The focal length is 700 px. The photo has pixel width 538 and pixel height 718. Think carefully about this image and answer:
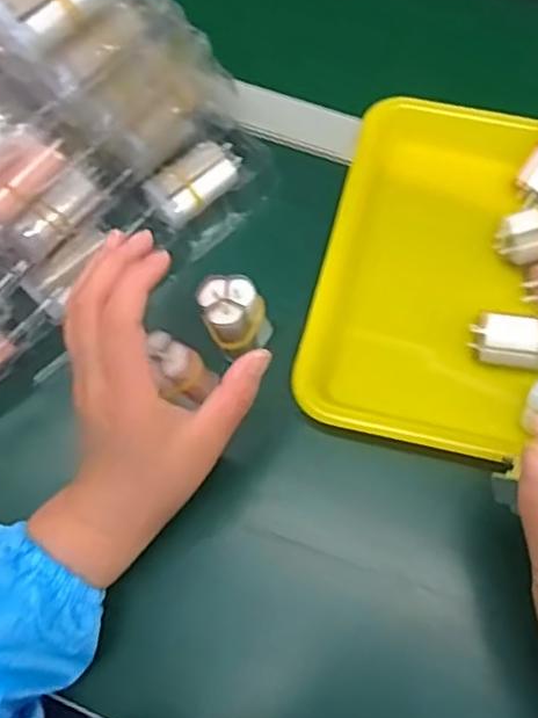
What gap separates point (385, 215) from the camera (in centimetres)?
49.1

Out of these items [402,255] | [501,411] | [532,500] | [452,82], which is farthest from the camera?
[452,82]

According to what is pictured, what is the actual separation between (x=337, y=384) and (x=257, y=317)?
0.227 ft

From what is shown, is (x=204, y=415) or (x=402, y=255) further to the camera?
(x=402, y=255)

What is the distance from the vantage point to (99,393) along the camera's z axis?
0.355 metres

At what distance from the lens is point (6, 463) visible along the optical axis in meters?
0.502

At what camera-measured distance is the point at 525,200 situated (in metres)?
0.475

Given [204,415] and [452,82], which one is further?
[452,82]

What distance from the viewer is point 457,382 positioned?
0.448 metres

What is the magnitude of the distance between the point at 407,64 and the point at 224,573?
1.525 m

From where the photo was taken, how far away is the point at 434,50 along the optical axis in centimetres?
161.7

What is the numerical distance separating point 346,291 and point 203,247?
0.373 feet

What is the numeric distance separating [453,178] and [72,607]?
1.209 feet

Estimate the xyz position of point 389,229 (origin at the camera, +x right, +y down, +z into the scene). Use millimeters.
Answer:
(86, -92, 489)

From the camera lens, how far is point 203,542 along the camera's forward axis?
47.5 cm

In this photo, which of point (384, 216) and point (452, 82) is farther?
point (452, 82)

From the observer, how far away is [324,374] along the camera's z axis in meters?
0.455

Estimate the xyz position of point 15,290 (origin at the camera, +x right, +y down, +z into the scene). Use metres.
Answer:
(-0.161, -0.044, 0.463)

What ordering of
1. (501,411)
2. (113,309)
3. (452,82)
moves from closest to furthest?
(113,309) < (501,411) < (452,82)

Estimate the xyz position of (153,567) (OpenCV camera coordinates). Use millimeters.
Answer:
(-73, 135, 462)

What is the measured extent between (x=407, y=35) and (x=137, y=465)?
1576 mm

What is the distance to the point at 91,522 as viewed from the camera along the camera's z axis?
37.7 cm

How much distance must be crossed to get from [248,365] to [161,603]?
7.38 inches
